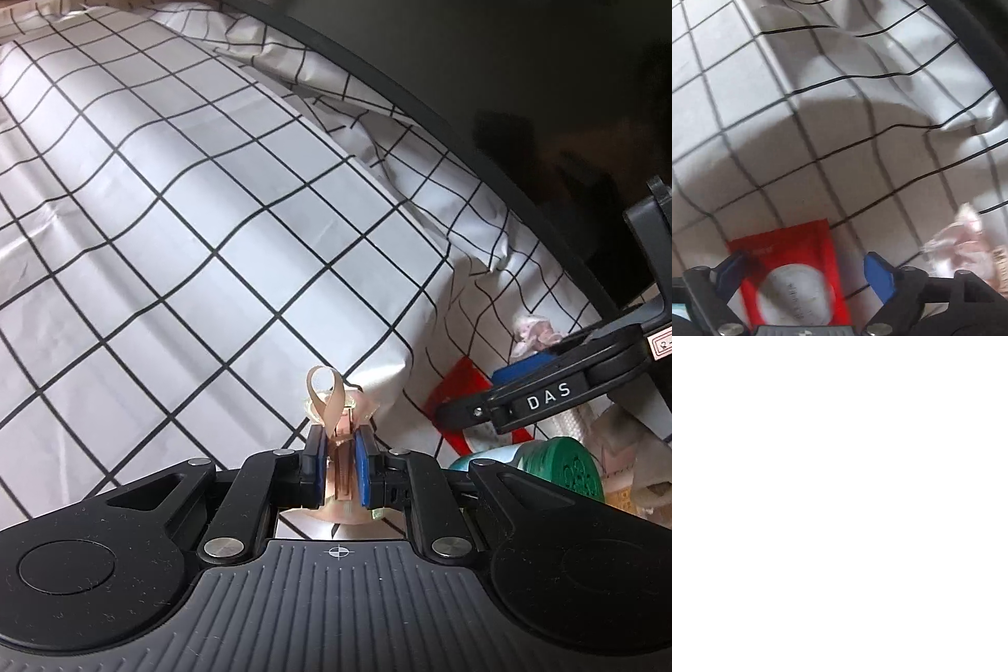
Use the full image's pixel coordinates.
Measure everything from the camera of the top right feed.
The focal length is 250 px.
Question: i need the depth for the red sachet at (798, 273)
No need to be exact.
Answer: The red sachet at (798, 273) sits about 15 cm away.

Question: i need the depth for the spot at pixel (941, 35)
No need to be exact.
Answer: The spot at pixel (941, 35) sits about 17 cm away.

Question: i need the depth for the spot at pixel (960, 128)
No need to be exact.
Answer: The spot at pixel (960, 128) sits about 17 cm away.

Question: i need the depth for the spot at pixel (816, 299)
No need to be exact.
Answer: The spot at pixel (816, 299) sits about 14 cm away.

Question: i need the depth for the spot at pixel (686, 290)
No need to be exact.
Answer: The spot at pixel (686, 290) sits about 7 cm away.

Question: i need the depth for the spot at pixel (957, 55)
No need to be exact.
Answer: The spot at pixel (957, 55) sits about 17 cm away.

